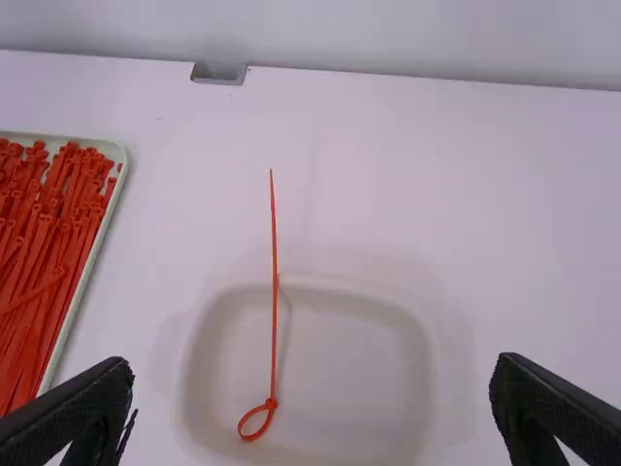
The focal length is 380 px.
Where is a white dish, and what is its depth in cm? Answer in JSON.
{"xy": [426, 330], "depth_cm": 28.5}
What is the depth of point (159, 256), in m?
0.360
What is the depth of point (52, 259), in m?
0.351
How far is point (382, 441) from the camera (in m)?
0.288
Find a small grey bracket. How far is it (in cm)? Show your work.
Position in the image: (217, 73)
Opposite edges: (192, 71), (246, 75)
Apparent size = √((246 - 192)² + (75 - 71)²) = 54 px
Physical size ≈ 6.6 cm
Distance from the camera = focal length × physical size / apparent size = 380 × 6.6 / 54 = 46.4 cm
